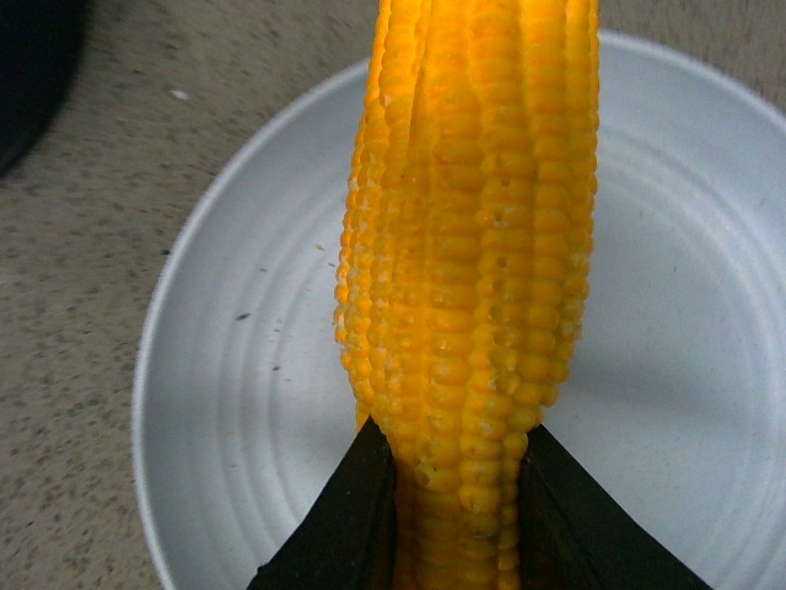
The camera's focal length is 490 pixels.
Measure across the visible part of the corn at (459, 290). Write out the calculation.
Actual size ≈ 4.5 cm
Edges: (338, 282), (583, 300)
Size in pixels = √((583 − 338)² + (300 − 282)²) = 246 px
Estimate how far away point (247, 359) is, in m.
0.150
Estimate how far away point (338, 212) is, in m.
0.152
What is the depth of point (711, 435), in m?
0.155
